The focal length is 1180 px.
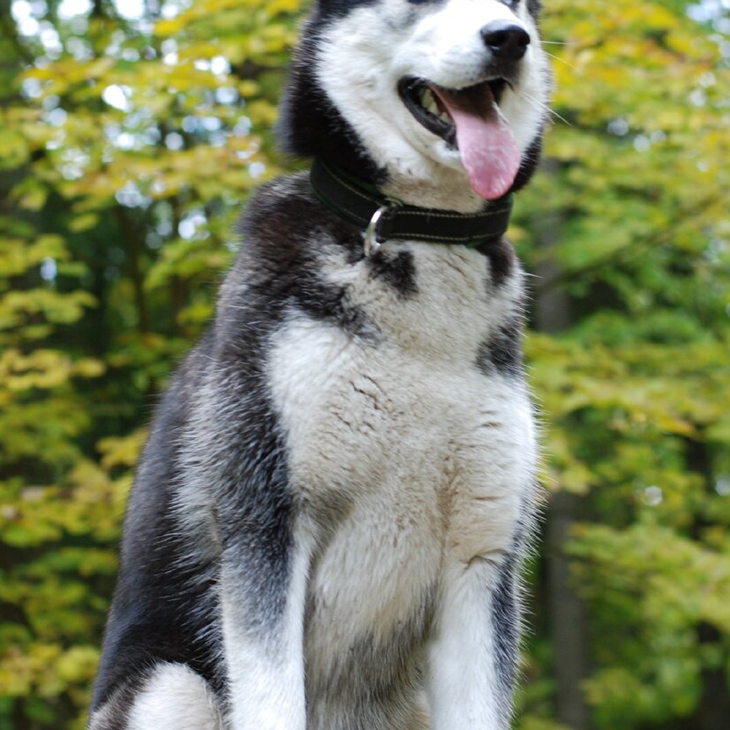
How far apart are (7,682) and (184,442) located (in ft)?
10.2

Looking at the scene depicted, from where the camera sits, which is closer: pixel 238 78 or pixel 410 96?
pixel 410 96

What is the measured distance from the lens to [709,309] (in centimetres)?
1085

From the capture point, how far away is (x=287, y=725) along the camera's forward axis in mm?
2476

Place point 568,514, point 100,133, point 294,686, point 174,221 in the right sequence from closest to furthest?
point 294,686
point 100,133
point 174,221
point 568,514

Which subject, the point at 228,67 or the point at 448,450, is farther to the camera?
the point at 228,67

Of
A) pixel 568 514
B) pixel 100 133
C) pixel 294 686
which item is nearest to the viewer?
pixel 294 686

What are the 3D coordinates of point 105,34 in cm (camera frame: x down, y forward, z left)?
(-169, 594, 132)

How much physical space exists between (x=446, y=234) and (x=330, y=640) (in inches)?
38.7

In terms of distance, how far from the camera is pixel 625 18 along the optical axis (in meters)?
5.60

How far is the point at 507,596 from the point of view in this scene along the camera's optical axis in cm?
278

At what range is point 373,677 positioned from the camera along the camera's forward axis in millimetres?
2864

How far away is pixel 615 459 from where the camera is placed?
8.30 meters

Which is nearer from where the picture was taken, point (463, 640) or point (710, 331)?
point (463, 640)

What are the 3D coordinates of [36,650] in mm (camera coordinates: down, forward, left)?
(1370, 5684, 1583)

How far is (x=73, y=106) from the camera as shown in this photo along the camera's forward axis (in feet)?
20.7

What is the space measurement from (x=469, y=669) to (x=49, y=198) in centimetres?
587

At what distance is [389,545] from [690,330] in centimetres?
709

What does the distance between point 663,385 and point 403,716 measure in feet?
12.9

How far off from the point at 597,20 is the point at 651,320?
4.25 metres

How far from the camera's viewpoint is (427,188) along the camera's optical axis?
283 cm

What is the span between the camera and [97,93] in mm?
5157

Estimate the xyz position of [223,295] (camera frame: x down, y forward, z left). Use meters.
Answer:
(-0.17, 2.94, 0.35)
